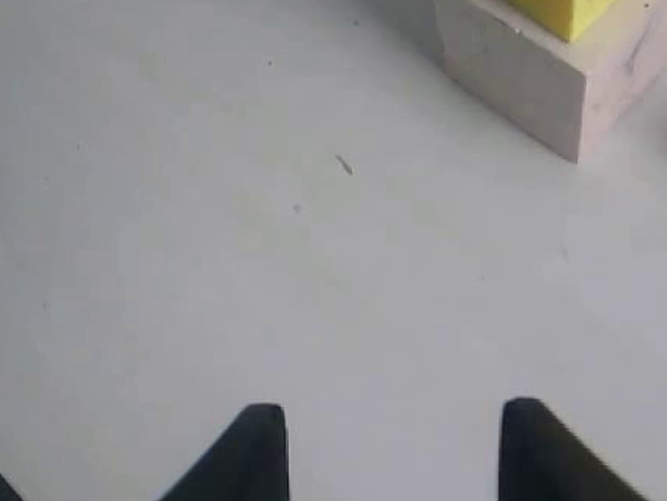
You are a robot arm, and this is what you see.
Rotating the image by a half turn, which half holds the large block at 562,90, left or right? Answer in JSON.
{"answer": "left"}
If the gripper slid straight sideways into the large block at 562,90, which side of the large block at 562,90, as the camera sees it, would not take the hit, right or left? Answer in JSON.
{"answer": "right"}
